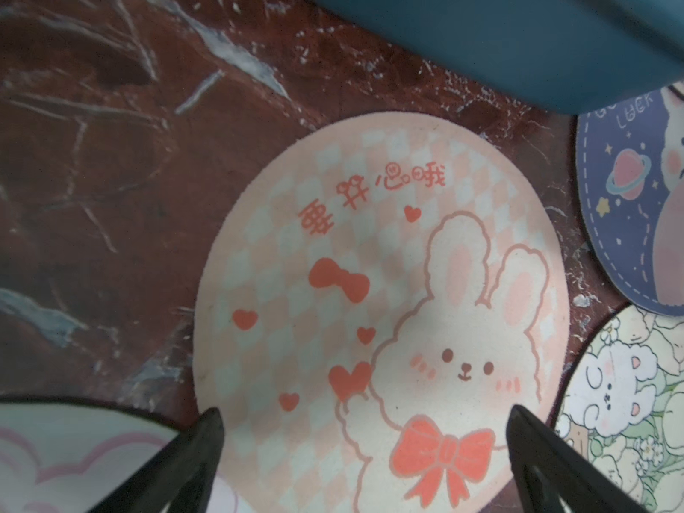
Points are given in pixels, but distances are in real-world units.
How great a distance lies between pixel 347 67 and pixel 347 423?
13.7 centimetres

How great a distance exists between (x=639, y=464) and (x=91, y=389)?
0.933 feet

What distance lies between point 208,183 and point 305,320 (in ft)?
0.194

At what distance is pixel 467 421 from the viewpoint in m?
0.133

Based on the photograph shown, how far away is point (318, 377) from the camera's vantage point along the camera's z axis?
0.382ft

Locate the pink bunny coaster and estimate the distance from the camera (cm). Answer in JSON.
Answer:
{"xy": [376, 288], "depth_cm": 12.1}

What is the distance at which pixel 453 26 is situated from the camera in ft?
0.298

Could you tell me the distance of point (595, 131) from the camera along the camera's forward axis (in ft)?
0.491

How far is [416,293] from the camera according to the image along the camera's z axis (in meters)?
0.126

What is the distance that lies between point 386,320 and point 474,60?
0.102 m

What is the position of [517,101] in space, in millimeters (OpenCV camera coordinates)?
(90, -74, 139)

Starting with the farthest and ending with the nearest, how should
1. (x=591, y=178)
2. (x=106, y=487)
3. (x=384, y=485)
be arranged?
(x=591, y=178), (x=384, y=485), (x=106, y=487)

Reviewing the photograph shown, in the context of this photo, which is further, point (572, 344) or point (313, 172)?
point (572, 344)

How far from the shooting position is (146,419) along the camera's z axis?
0.102 metres

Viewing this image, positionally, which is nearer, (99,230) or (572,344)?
(99,230)

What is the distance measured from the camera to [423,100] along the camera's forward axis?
4.98 inches

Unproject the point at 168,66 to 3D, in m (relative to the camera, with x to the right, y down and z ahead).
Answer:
(-0.059, -0.061, 0.103)

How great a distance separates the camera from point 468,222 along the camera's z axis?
13.1cm
